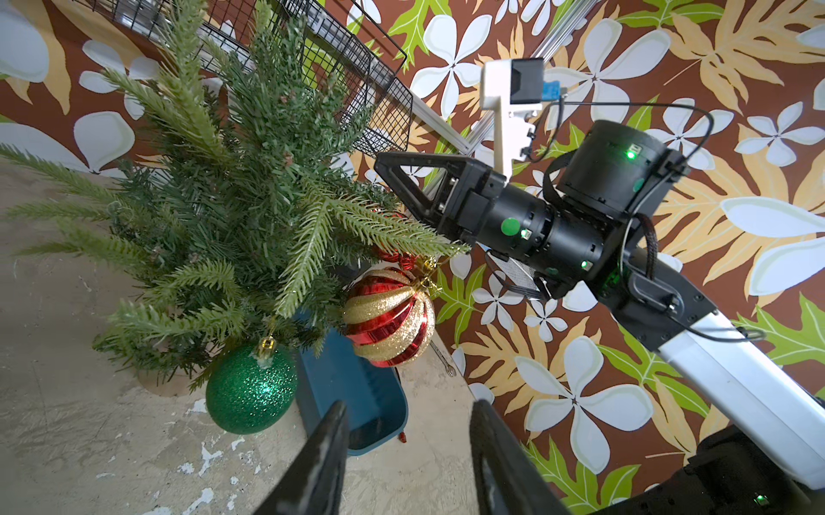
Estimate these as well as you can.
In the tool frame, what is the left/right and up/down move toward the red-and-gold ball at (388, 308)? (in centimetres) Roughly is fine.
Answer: 2 to the left / 5 down
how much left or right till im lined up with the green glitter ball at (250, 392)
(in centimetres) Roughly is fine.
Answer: 10 to the left
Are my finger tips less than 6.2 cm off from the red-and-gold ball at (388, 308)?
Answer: No.
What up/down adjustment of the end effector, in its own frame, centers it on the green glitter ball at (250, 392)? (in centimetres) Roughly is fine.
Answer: 7 down
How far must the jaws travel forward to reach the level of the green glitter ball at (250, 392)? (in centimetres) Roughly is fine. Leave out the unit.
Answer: 6
